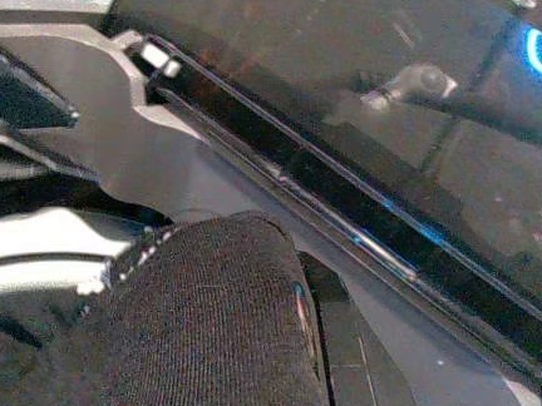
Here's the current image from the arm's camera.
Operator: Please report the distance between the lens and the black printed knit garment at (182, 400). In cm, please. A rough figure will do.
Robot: The camera is 6 centimetres from the black printed knit garment at (182, 400).
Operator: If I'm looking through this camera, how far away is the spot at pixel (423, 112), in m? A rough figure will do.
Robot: Roughly 0.31 metres.
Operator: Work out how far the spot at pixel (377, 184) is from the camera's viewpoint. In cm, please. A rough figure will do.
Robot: Its depth is about 32 centimetres.
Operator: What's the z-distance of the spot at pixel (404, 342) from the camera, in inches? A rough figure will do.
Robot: Roughly 12 inches from the viewpoint.
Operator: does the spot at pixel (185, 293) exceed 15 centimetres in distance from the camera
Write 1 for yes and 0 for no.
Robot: 0
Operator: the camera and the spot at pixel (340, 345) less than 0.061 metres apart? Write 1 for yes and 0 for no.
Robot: 0
